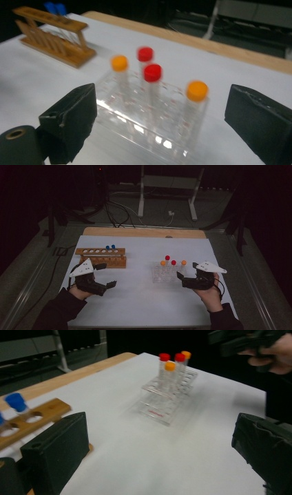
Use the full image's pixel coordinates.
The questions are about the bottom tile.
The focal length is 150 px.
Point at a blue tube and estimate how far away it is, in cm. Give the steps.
Position in the image: (16, 403)
Edge pixels: (9, 394), (35, 421)
Size in the image = √((35 - 9)² + (421 - 394)²) = 37 px
Physical size ≈ 4.4 cm
Distance = focal length × physical size / size in the image = 150 × 4.4 / 37 = 17.8 cm
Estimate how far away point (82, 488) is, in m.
0.217
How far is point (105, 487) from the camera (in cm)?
22.0
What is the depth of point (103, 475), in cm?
23.4
